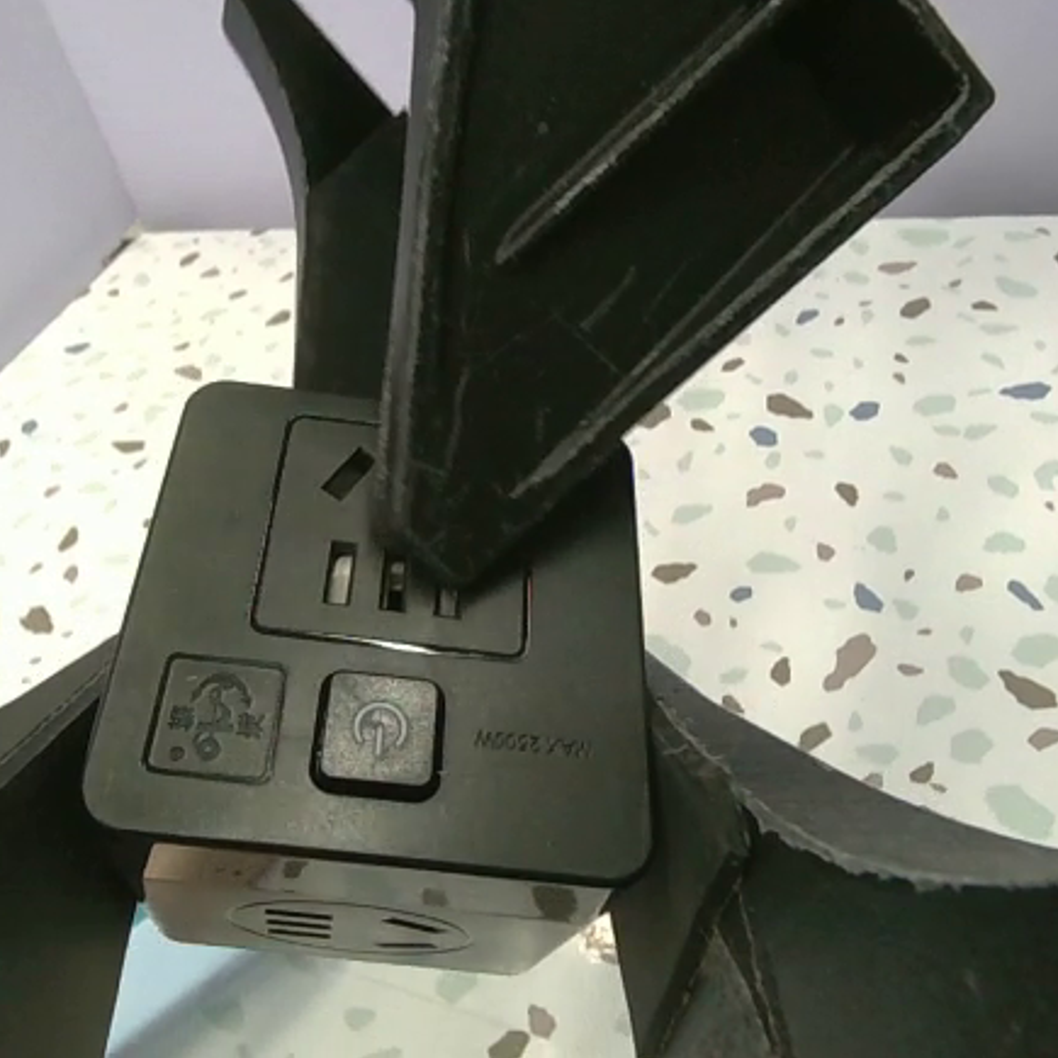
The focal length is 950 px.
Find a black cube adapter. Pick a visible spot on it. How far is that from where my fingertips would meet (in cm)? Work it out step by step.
Where the fingertips would meet: at (374, 643), depth ≈ 14.8 cm
Black cube adapter: at (353, 760), depth ≈ 9.6 cm
Ahead = object depth − fingertip depth = 9.6 − 14.8 = -5.2 cm
Right of the fingertips ≈ 0.1 cm
Down from the fingertips ≈ 0.3 cm
Distance = √(ahead² + right² + down²) = √((-5.2)² + 0.1² + 0.3²) = 5.2 cm
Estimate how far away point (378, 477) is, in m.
0.110
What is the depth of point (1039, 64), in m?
0.536
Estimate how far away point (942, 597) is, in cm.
38.1
